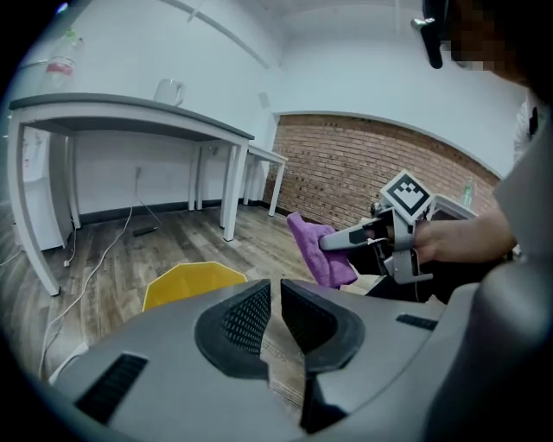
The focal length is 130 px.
Given pixel (371, 180) and pixel (363, 230), the farther one from the lens is pixel (371, 180).
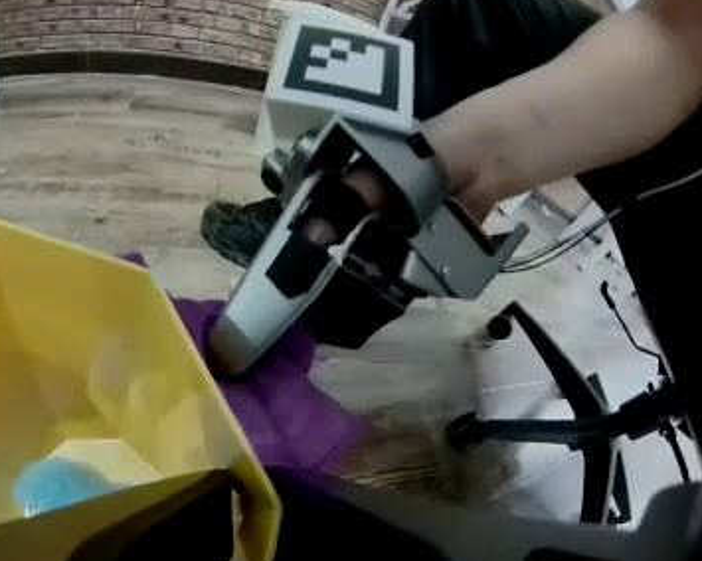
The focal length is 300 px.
Given the cloth near (305, 403) and pixel (248, 259), the farther one from the lens is pixel (248, 259).
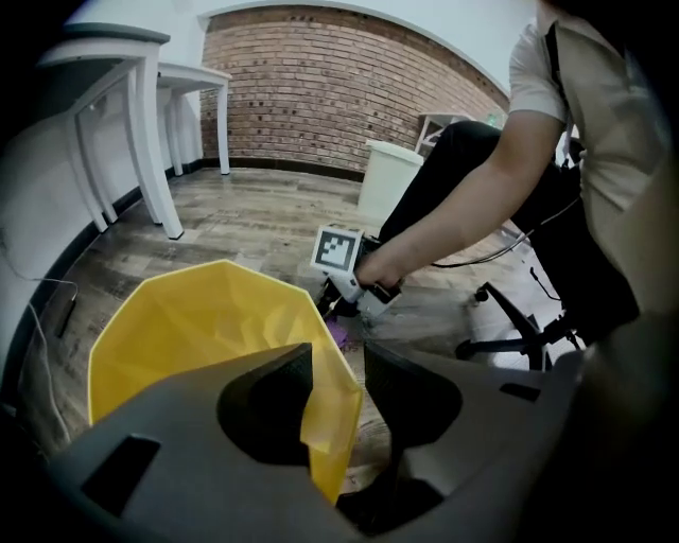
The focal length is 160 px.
Given pixel (396, 264) and pixel (310, 232), the farther one from the lens is pixel (310, 232).
